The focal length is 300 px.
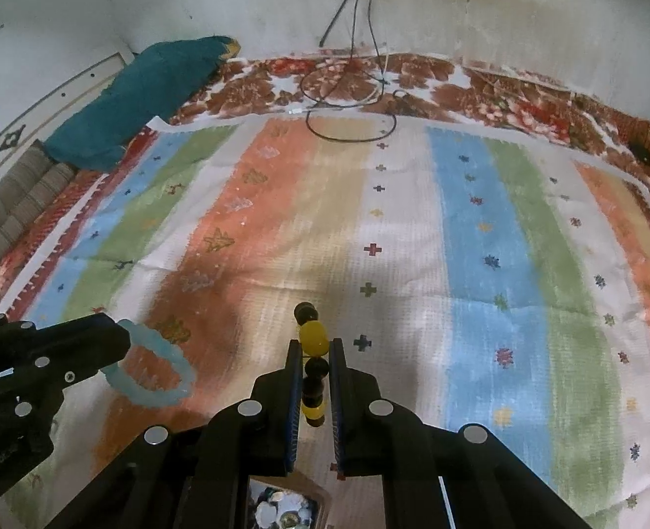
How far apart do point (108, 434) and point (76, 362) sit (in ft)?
0.68

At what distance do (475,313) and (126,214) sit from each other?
53.2 cm

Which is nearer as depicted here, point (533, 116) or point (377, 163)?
point (377, 163)

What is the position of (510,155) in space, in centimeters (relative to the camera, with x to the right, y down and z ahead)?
(34.8, -20.8, 46.9)

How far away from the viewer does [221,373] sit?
0.847ft

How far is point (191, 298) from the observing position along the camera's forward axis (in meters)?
0.31

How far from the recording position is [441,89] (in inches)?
24.53

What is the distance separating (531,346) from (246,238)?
0.35 metres

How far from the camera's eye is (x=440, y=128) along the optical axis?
52.9cm

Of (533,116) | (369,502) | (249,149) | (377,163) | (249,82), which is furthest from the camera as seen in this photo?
(249,82)

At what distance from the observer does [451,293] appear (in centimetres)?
29.3

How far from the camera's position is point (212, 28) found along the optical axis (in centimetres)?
74.6

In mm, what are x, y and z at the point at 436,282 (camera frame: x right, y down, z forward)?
(117, 18, 303)

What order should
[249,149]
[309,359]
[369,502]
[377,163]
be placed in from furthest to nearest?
[249,149]
[377,163]
[369,502]
[309,359]

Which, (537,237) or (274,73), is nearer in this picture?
(537,237)

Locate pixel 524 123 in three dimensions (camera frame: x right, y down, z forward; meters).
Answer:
(0.475, -0.341, 0.553)

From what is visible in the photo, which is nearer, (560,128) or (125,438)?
(125,438)

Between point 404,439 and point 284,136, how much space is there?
54.8 cm

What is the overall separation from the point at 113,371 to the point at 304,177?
1.249 feet

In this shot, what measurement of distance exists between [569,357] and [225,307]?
373 millimetres

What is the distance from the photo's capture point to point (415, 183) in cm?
41.5

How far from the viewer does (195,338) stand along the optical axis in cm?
28.1

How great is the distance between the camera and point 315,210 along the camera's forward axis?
0.39 meters
